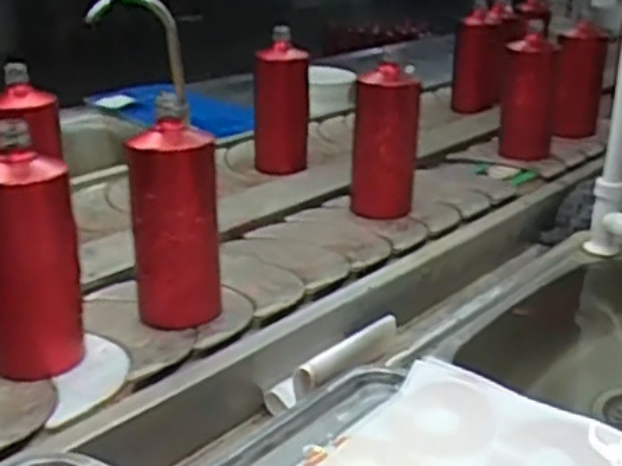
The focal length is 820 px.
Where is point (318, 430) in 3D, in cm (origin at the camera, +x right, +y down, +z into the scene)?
(0.6, 15.2, 63.3)

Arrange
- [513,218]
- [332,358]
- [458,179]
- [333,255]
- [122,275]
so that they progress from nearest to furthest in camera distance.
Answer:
[332,358] < [122,275] < [333,255] < [513,218] < [458,179]

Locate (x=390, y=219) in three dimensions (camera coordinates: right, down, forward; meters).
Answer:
(0.099, -0.016, 1.031)

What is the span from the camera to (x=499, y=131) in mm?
1424

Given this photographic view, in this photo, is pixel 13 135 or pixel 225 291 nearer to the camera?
pixel 13 135

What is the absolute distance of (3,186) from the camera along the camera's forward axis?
633mm

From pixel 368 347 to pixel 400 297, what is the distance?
5.68 inches

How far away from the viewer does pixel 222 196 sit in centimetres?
119.1

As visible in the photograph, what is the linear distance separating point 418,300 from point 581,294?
0.709 feet

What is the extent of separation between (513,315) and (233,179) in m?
0.47

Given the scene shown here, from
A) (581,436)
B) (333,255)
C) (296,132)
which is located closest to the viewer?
(581,436)

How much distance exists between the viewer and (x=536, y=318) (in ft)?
3.14

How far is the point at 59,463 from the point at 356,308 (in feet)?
1.20

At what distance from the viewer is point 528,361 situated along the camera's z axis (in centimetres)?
98.0

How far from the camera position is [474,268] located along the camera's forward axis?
1.00m

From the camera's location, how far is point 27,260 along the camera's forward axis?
66.9cm

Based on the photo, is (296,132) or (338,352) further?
(296,132)

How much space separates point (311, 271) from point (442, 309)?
6.23 inches

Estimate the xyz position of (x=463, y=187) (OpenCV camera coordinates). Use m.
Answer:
(0.219, -0.065, 1.196)

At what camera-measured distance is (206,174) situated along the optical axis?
0.73 metres

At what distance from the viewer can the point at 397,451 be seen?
2.083 feet

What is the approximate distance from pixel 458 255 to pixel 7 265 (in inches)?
20.14

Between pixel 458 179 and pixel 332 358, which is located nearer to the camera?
pixel 332 358
